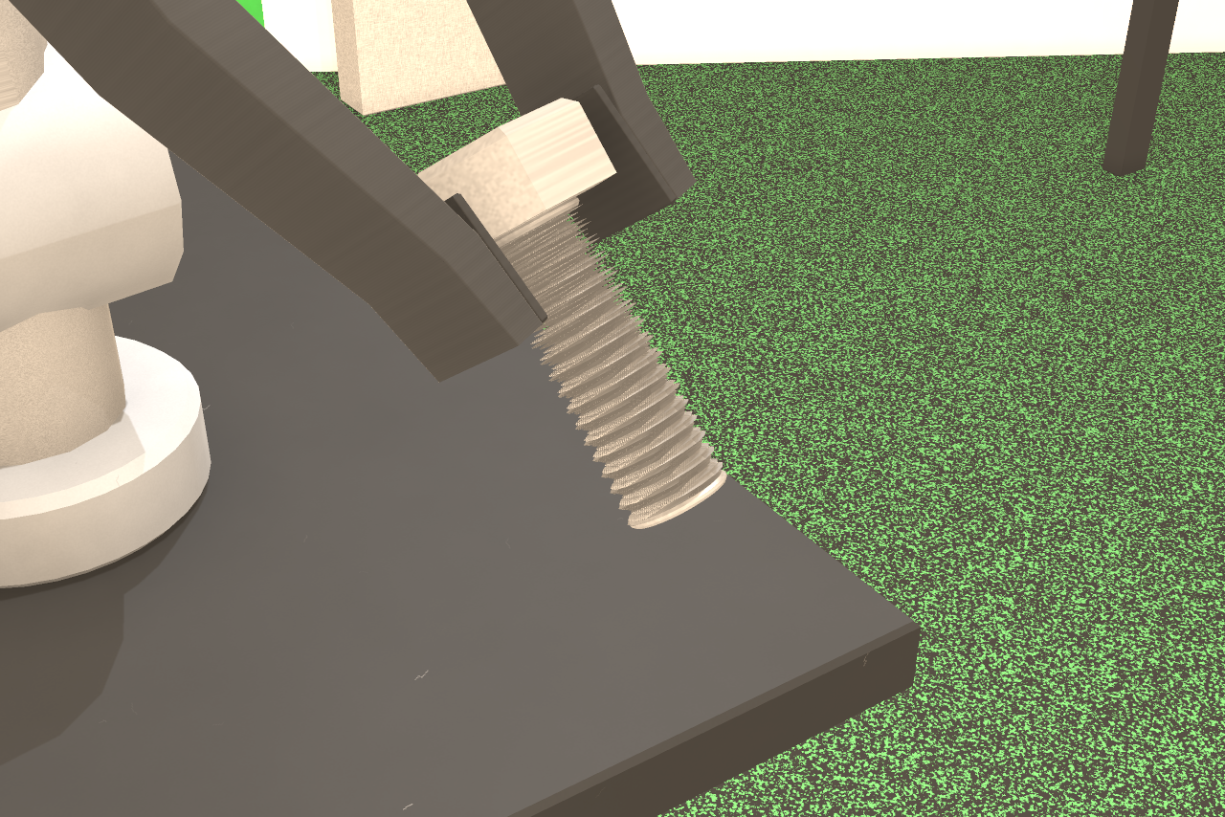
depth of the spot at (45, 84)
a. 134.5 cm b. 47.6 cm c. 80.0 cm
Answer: b. 47.6 cm
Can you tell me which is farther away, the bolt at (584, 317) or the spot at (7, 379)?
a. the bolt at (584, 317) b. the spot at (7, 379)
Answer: b. the spot at (7, 379)
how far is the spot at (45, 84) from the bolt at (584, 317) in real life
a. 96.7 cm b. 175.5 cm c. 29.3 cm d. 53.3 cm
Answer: c. 29.3 cm
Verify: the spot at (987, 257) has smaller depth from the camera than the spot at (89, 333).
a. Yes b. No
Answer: b. No
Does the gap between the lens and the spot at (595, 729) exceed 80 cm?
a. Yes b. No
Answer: b. No
